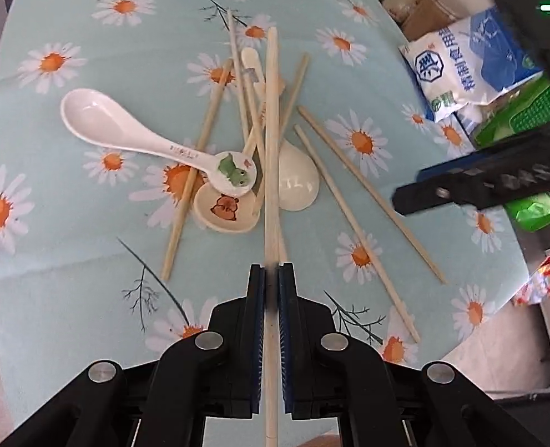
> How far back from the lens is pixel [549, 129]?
Approximately 12.3 cm.
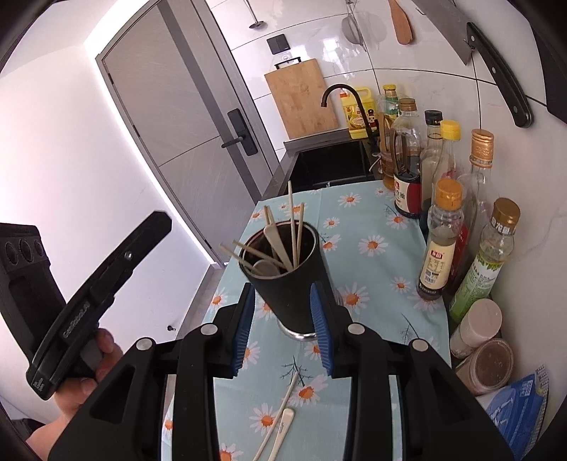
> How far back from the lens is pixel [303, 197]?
Approximately 65.3 cm.
